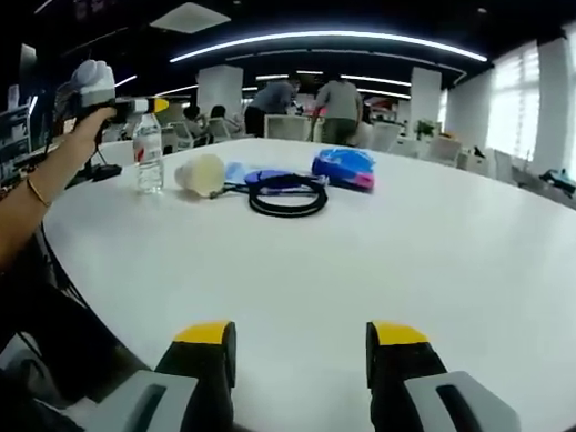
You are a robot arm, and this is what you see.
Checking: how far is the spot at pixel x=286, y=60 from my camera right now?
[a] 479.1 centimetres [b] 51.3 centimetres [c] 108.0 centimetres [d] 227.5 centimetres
[a]
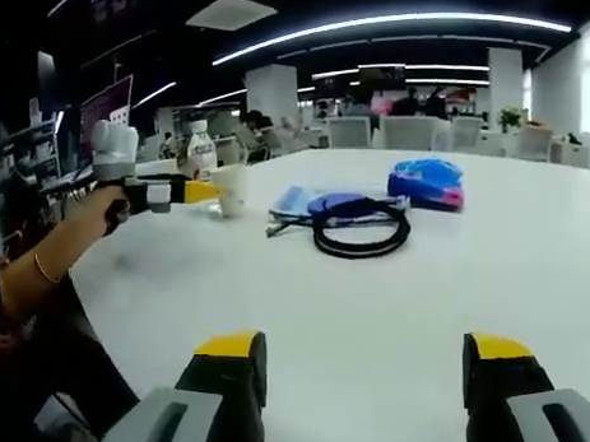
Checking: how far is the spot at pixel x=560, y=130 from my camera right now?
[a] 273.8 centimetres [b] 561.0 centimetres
[a]
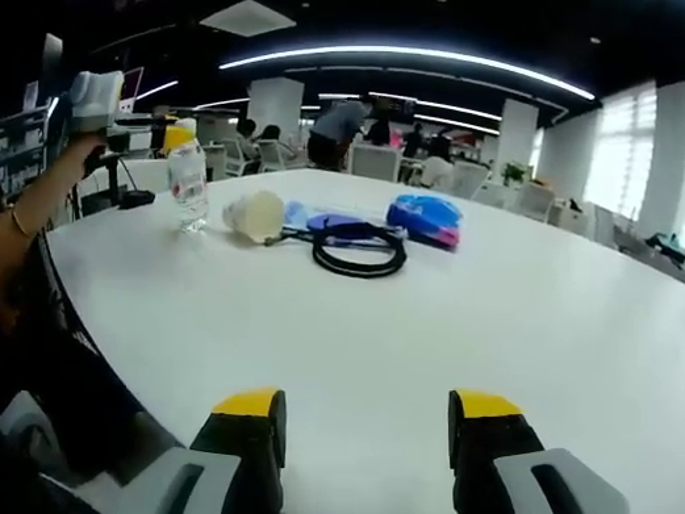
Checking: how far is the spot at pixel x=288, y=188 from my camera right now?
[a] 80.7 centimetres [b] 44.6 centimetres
[a]
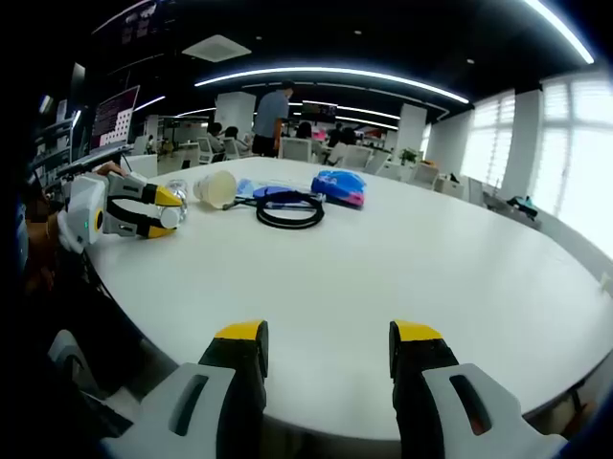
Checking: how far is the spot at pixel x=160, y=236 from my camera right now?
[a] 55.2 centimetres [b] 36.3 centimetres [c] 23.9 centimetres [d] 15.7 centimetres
[c]
